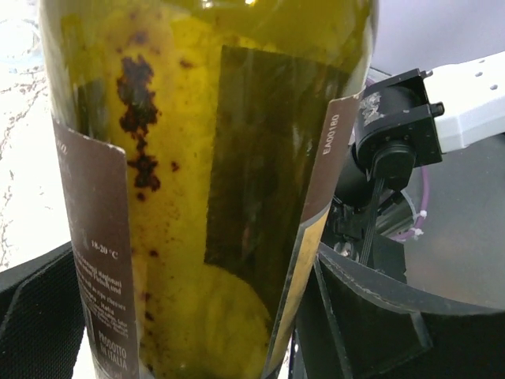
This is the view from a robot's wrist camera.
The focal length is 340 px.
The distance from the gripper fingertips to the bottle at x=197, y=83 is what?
10.0 cm.
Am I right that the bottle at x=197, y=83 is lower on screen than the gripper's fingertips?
No.
